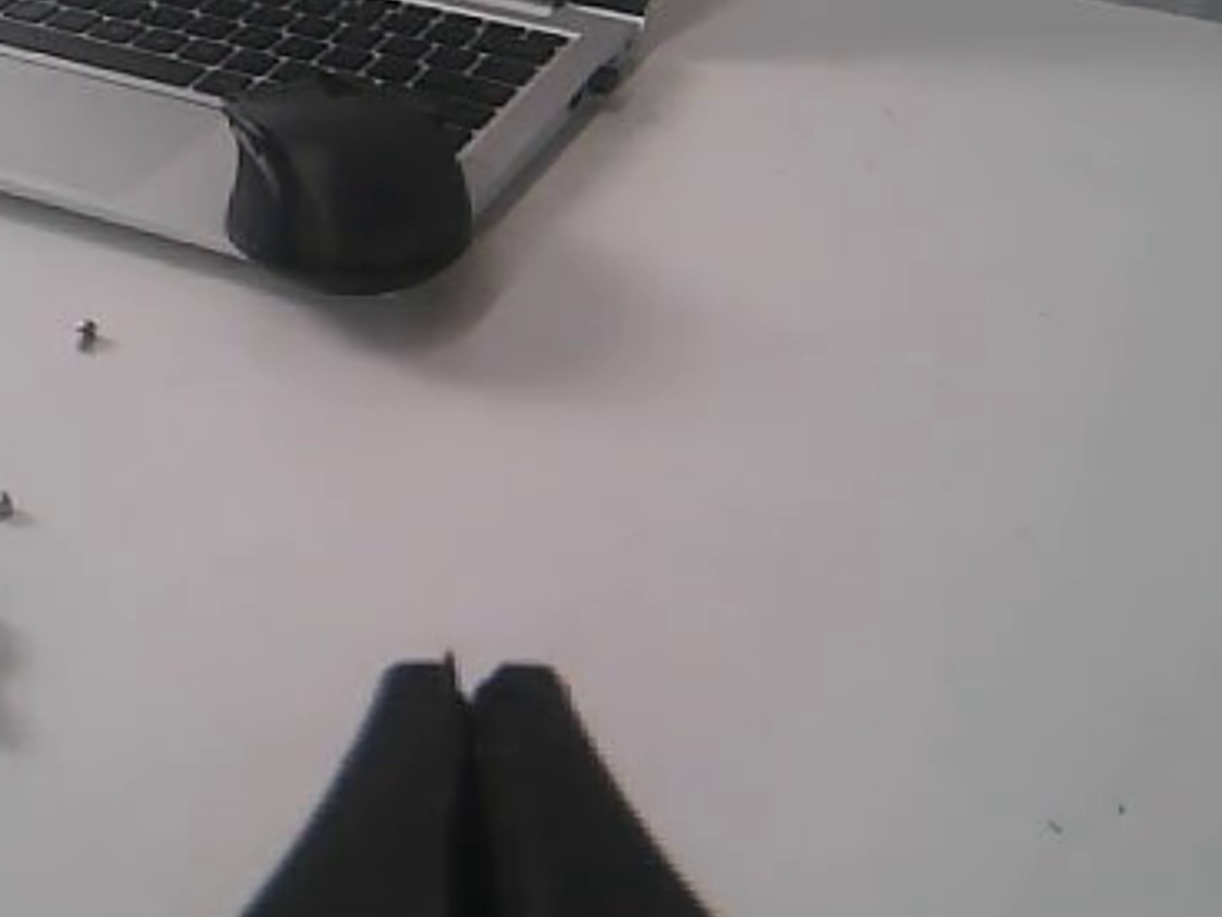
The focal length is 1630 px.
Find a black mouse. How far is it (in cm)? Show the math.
Position in the image: (347, 204)
Endpoints: (234, 186), (466, 186)
Apparent span = 466 - 234 = 232 px
Physical span ~ 6.5 cm
Distance = focal length * physical span / apparent span = 1630 * 6.5 / 232 = 45.7 cm
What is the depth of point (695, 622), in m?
0.364
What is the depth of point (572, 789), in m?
0.096
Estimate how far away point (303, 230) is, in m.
0.445
